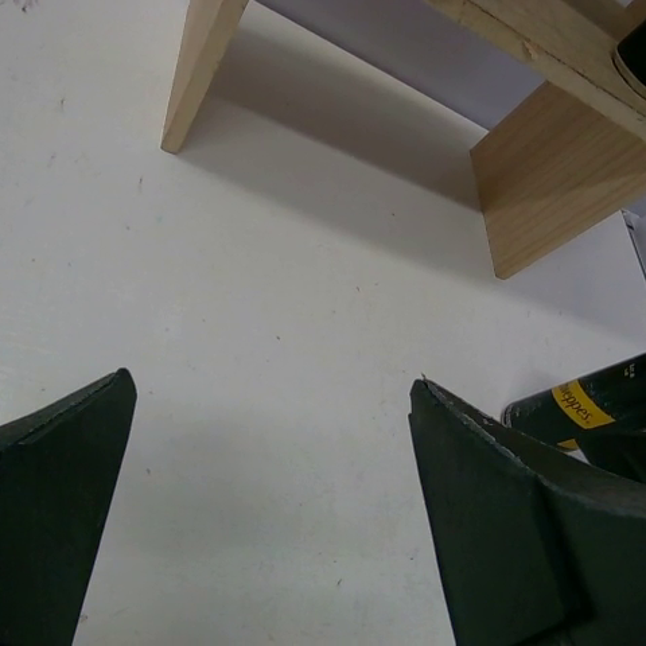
- Does the can seen at <641, 393> appear on the right-hand side relative to the gripper?
- Yes
- Tell me the along-axis distance from the gripper's tips to the can seen at <641, 393>. No need to be exact.
- 13 cm
